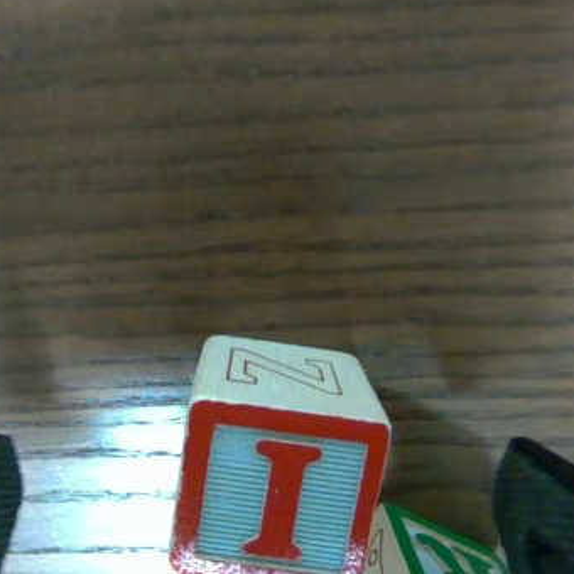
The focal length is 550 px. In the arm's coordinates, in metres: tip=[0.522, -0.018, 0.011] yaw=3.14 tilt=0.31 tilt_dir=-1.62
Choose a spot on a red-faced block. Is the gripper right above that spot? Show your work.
Red-faced block: at (287, 439)
Going straight down, the gripper lands at: (246, 464)
Gap right in the image ≈ 0.006 m
Gap up in the image ≈ 0.011 m
Image right, in the arm's axes = (cos(yaw), sin(yaw)) = (cos(3.14), sin(3.14)) = (-1.000, 0.002)
Image up, in the arm's axes = (-sin(yaw), cos(yaw)) = (-0.002, -1.000)
Move = gap right × image right + gap up × image up = 0.006 × (-1.000, 0.002) + 0.011 × (-0.002, -1.000) = (-0.006, -0.011) m
Goal = tip + move = (0.522, -0.018) + (-0.006, -0.011) = (0.516, -0.029) m
Length of the move = √((-0.006)² + (-0.011)²) = 0.013 m
Lined up (within 0.02 m)? 0.013 < 0.02, so yes
